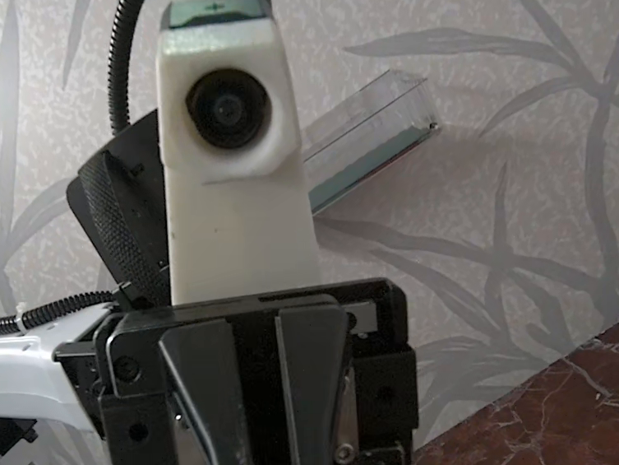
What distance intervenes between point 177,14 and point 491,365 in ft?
2.421

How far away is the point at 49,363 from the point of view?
30.4 centimetres

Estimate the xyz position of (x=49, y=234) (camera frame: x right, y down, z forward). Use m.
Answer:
(-0.340, 0.006, 0.712)

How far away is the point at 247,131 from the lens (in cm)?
15.1

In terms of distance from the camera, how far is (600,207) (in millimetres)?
769

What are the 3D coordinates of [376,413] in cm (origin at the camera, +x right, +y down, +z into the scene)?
(2.2, 5.9, 18.6)

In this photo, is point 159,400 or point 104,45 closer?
point 159,400

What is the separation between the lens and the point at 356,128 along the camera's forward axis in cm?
62.7

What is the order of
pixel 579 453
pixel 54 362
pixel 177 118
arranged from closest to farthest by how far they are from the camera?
1. pixel 177 118
2. pixel 54 362
3. pixel 579 453

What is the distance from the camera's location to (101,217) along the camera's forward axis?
0.786 feet

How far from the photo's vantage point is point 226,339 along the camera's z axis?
150 mm

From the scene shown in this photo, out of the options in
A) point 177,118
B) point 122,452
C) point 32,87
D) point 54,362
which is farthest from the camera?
point 32,87

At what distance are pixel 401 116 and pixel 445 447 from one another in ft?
1.244

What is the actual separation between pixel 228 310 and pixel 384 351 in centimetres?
5.7

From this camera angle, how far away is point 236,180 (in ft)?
0.526

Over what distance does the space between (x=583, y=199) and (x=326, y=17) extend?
397 millimetres

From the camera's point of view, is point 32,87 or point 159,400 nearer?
point 159,400

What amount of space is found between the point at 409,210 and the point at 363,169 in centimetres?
14.1

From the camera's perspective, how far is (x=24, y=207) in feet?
2.313

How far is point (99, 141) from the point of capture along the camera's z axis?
70.4cm

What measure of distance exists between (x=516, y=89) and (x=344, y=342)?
0.667m

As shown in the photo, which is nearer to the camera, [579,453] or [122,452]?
[122,452]

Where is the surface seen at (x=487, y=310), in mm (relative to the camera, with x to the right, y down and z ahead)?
(243, 106, 776)
